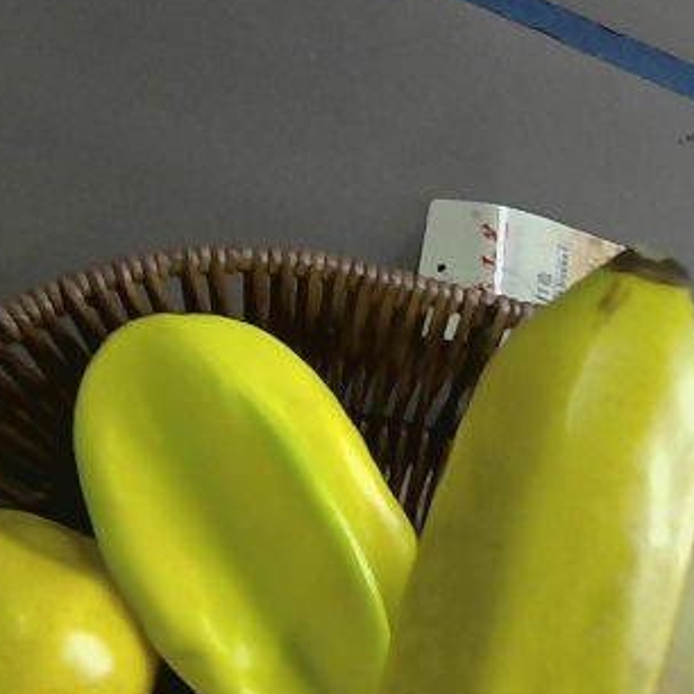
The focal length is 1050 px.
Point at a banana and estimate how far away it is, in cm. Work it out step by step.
Location: (529, 638)
Edges: (414, 571), (671, 631)
Apparent span = sqrt((671 - 414)^2 + (631 - 571)^2) = 264 px
Actual span ≈ 3.2 cm
Distance = focal length * actual span / apparent span = 1050 * 3.2 / 264 = 12.7 cm
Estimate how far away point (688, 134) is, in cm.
31.8
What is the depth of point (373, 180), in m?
0.300
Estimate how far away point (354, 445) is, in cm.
22.9
